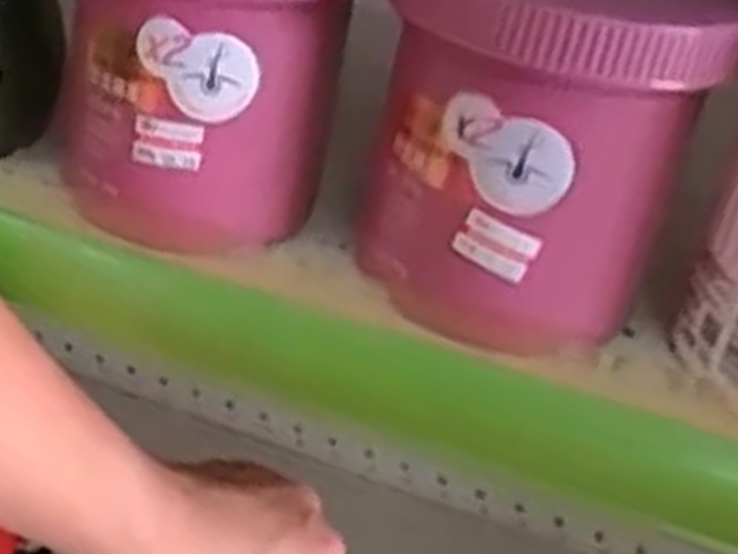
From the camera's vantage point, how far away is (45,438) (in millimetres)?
406

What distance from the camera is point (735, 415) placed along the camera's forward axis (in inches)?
16.28

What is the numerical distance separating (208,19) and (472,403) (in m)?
0.145

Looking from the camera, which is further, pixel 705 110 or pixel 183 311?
pixel 705 110

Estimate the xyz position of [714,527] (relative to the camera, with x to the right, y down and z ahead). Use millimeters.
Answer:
(97, 71, 395)

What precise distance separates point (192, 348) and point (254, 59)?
0.321 feet

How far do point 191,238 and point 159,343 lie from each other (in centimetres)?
3.9

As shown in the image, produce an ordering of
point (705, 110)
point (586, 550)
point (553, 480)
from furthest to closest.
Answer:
point (586, 550)
point (705, 110)
point (553, 480)

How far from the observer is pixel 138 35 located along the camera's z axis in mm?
400

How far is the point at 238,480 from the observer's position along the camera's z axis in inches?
19.62

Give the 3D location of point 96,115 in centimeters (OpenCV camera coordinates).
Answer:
(-9.3, -5.5, 42.4)

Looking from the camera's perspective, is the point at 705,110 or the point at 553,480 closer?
the point at 553,480

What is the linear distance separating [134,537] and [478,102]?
0.615 ft

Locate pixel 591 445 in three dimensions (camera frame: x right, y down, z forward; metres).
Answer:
(0.064, 0.049, 0.400)

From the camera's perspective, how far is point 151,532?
44.1 centimetres

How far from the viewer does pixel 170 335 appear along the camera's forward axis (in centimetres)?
42.0

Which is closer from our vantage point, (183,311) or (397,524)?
(183,311)

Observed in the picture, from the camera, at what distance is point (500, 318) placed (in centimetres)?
42.0

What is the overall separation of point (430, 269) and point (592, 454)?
73 millimetres

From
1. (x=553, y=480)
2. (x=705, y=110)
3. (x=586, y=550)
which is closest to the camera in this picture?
(x=553, y=480)

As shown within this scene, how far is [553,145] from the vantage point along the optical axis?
0.384m

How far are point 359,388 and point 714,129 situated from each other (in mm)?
209

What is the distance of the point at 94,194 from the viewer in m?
0.440
